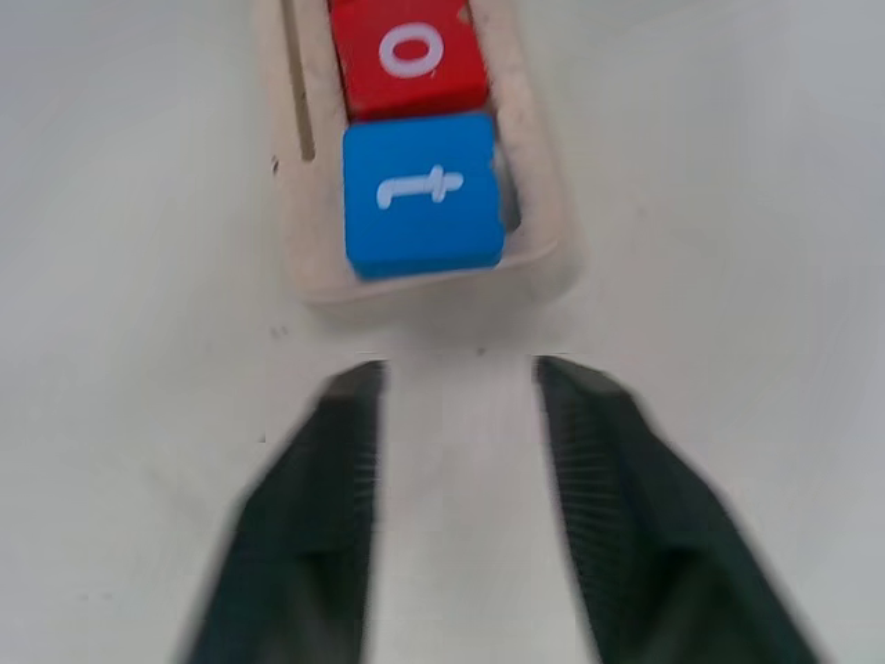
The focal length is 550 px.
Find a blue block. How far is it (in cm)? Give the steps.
Position in the image: (422, 199)
Edge pixels: (344, 204), (498, 188)
Apparent size = sqrt((498 - 344)**2 + (204 - 188)**2) = 155 px
Actual size ~ 3.3 cm
Depth = focal length * actual size / apparent size = 550 * 3.3 / 155 = 11.7 cm
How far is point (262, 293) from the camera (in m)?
0.136
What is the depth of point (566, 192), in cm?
13.4
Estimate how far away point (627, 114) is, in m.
0.141
